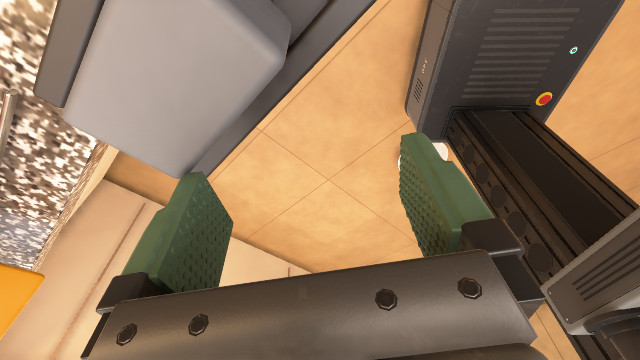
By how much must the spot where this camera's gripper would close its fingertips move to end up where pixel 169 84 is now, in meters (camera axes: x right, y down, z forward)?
(-0.046, -0.035, -0.038)

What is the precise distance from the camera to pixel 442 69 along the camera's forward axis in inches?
32.35

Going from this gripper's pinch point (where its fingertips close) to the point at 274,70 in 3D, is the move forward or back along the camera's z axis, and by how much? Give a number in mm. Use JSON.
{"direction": "back", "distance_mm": 40}

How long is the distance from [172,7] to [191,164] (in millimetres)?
61

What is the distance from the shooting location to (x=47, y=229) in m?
0.277

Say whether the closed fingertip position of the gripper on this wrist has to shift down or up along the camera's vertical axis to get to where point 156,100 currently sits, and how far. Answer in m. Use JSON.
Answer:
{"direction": "up", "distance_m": 0.031}

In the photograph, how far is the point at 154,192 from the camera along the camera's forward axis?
152.1cm

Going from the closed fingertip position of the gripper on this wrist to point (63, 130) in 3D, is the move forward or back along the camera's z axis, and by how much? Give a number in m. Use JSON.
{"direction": "forward", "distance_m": 0.065}

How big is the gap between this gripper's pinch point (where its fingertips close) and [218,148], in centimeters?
7.4

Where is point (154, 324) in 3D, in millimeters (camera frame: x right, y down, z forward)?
(-39, 34, 64)

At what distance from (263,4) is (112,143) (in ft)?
0.269

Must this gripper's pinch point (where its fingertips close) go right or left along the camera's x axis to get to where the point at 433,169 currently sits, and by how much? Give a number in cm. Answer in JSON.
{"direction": "right", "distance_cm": 4.6}

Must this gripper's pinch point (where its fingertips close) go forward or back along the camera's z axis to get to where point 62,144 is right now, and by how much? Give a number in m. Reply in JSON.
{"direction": "forward", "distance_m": 0.074}

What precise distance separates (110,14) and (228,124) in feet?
0.150

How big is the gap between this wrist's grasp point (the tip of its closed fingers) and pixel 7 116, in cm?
21.4

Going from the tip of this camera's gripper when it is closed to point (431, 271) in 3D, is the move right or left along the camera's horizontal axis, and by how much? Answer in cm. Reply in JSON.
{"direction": "right", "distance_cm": 3.2}

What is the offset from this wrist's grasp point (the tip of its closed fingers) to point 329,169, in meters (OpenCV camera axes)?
(0.057, -0.058, 1.298)

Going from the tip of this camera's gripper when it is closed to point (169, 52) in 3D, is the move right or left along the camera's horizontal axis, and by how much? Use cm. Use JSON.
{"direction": "left", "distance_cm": 4.2}

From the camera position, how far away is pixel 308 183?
4.913ft

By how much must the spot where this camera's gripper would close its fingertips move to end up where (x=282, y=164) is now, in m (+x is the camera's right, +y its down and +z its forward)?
(-0.189, -0.082, 1.267)
